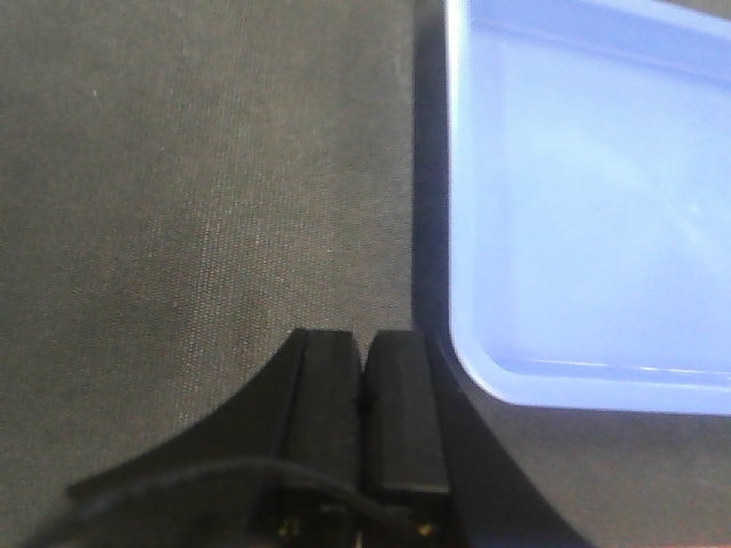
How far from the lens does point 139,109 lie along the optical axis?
0.286m

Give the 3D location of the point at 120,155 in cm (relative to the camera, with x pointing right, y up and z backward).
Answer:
(-11.3, 4.6, -27.7)

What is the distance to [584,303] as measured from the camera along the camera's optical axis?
1.063 ft

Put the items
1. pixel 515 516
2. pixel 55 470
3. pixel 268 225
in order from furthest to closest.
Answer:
pixel 268 225 → pixel 55 470 → pixel 515 516

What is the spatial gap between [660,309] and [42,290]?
331mm

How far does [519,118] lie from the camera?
35.1cm

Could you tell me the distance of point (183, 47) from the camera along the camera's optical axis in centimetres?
30.2

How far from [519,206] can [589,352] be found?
0.091 m

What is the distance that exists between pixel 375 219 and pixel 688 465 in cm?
22.0

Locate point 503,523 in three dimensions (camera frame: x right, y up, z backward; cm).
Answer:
(1.7, -3.0, -6.2)

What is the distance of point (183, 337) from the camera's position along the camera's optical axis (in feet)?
0.854

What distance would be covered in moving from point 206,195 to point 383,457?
22.6 centimetres

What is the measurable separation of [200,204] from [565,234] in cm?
20.9

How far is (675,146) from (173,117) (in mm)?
318

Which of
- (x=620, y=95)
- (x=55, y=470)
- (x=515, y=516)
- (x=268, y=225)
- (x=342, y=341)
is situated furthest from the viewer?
(x=620, y=95)

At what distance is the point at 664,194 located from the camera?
363 mm

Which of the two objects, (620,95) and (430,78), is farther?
(620,95)

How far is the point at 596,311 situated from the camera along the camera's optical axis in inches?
12.78

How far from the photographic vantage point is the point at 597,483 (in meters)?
0.298

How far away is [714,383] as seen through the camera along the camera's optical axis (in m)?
0.326

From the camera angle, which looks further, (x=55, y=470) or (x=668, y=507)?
(x=668, y=507)

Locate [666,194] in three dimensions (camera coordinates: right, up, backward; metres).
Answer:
(0.201, 0.035, -0.364)

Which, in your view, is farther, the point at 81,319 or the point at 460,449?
the point at 81,319
